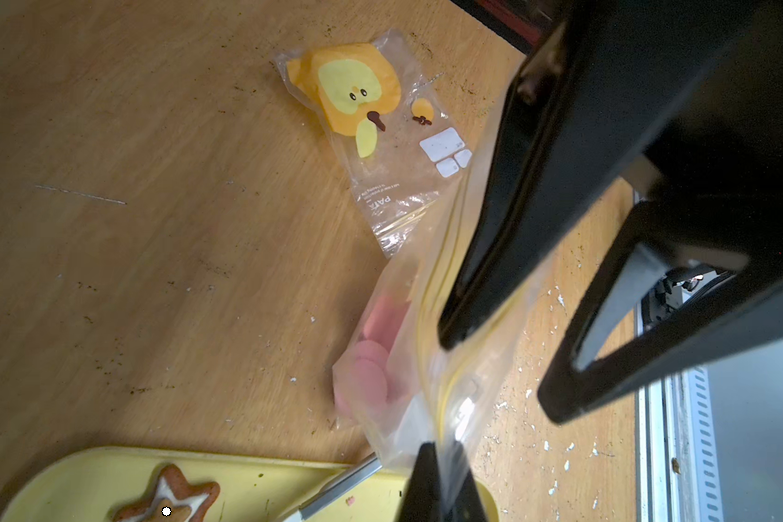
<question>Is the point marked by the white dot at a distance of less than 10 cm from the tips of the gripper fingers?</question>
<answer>Nope</answer>
